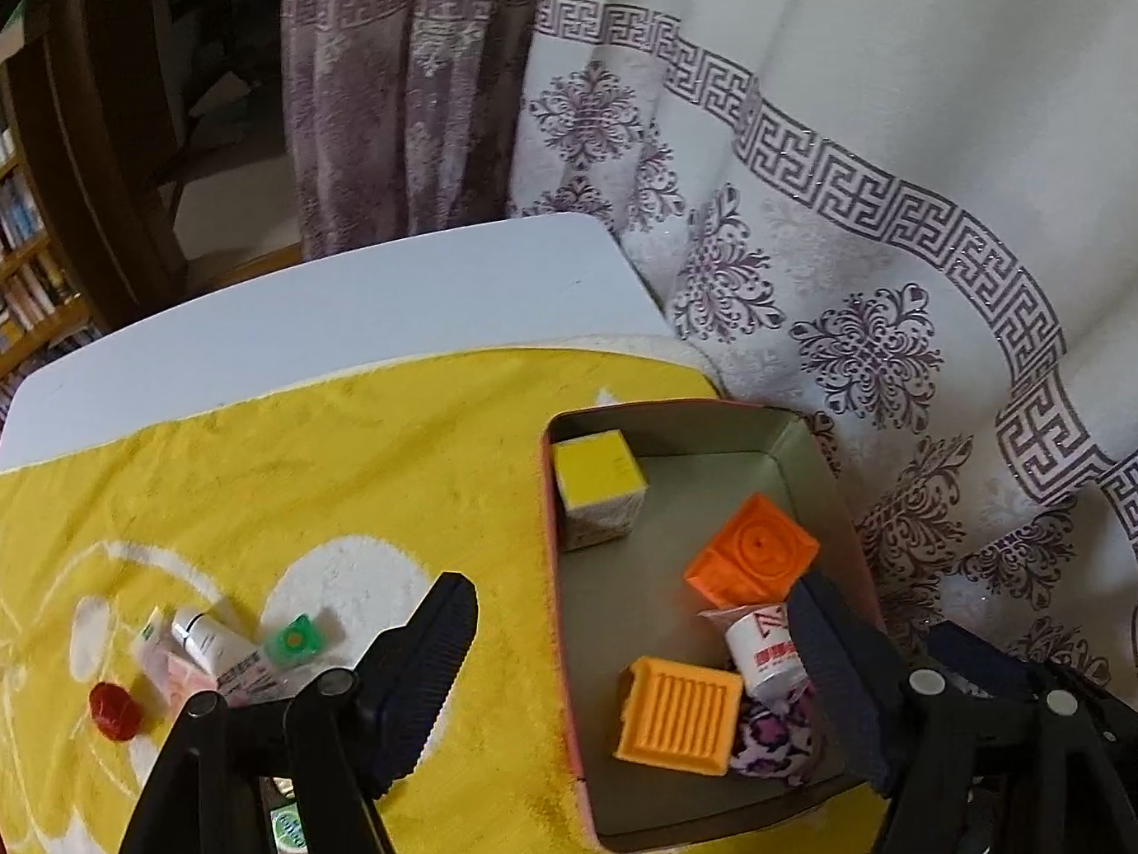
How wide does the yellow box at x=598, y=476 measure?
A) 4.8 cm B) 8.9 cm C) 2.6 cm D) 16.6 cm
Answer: A) 4.8 cm
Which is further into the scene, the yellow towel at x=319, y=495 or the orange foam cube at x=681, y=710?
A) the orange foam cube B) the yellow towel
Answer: B) the yellow towel
